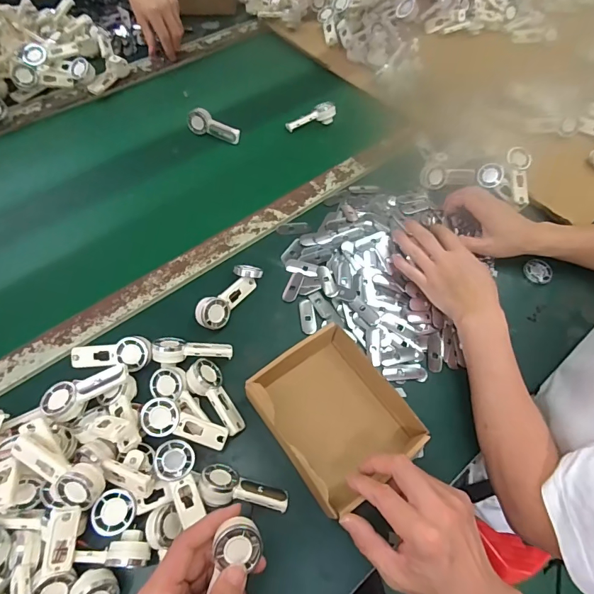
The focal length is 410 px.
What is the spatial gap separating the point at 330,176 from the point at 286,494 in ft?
1.585

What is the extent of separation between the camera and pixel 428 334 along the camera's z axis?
1.791ft

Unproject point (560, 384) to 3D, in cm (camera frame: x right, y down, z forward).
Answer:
(32.8, 10.9, 50.8)

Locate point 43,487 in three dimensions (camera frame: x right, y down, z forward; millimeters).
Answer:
(-253, 190, 407)

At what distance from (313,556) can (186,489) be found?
0.152 m

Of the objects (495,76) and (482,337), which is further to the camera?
(495,76)

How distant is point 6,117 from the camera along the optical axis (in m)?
0.713

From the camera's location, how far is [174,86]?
2.599 feet

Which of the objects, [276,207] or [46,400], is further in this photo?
[276,207]

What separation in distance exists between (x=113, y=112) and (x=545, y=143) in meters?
0.781

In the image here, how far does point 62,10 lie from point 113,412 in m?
0.830

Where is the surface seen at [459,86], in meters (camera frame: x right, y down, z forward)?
(0.315, -0.407, 0.790)

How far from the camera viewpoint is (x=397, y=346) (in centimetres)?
53.7

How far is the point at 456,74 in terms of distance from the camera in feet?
2.647

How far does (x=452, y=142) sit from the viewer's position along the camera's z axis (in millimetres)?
710

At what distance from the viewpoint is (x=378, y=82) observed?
79.0cm

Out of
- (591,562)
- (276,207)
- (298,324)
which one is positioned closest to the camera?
(591,562)

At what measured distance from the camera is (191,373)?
1.546ft

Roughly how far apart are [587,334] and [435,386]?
23.4cm

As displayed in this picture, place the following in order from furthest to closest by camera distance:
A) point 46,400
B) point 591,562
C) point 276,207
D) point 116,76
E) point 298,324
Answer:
point 116,76 > point 276,207 > point 298,324 > point 46,400 > point 591,562

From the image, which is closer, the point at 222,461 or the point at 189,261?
the point at 222,461

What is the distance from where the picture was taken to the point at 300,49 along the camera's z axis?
0.861 metres

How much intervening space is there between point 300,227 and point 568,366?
1.338 ft
